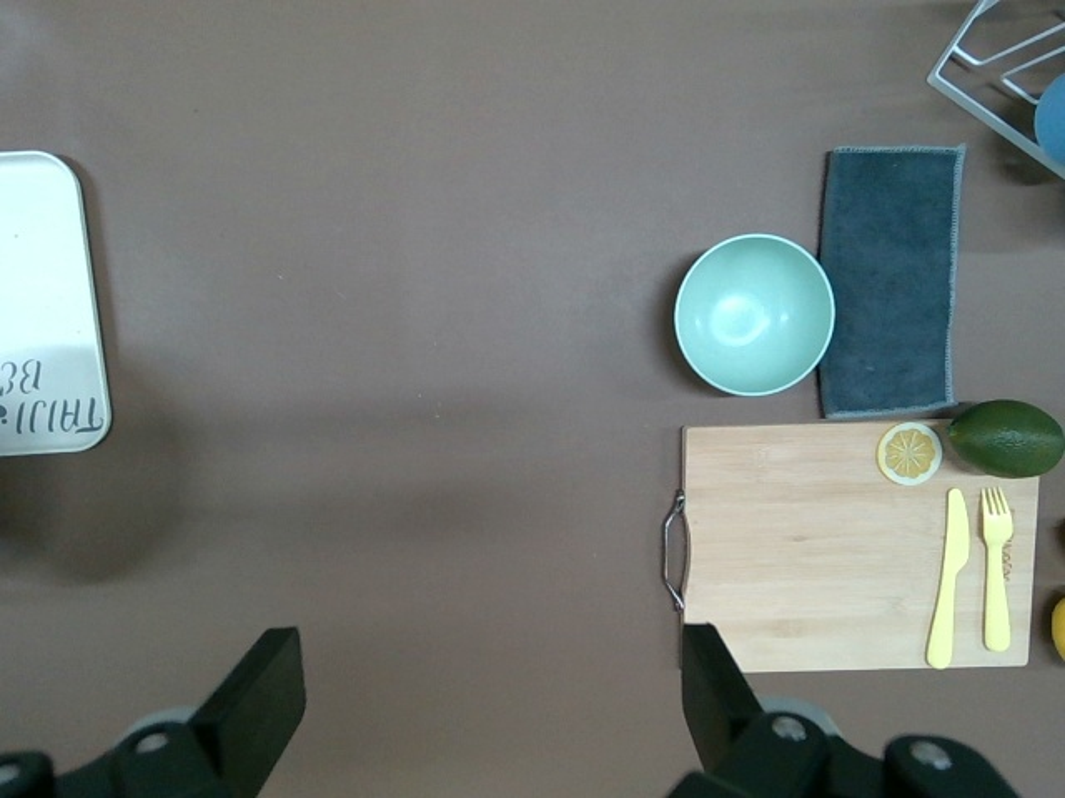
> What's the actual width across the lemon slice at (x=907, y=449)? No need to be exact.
The real width of the lemon slice at (x=907, y=449) is roughly 6 cm.
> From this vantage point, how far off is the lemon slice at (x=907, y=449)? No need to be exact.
In camera coordinates, the lemon slice at (x=907, y=449) has a depth of 58 cm.
